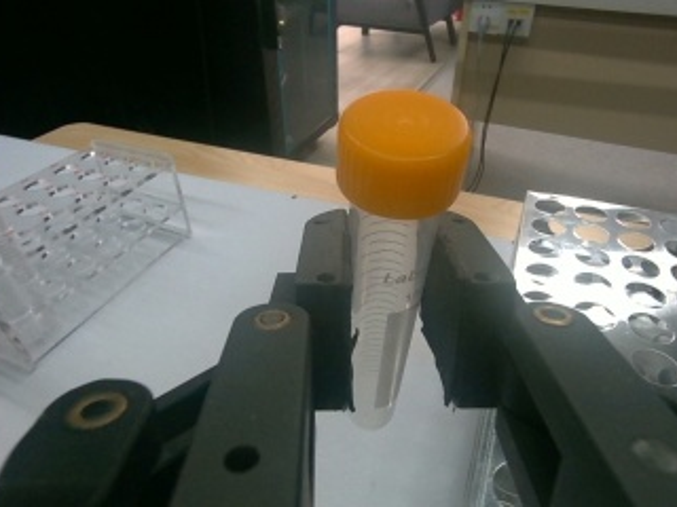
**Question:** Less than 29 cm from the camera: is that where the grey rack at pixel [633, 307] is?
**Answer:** yes

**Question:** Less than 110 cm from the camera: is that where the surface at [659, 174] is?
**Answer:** no

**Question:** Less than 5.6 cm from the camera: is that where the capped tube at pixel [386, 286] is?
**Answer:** no

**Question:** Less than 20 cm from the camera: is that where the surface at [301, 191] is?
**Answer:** no

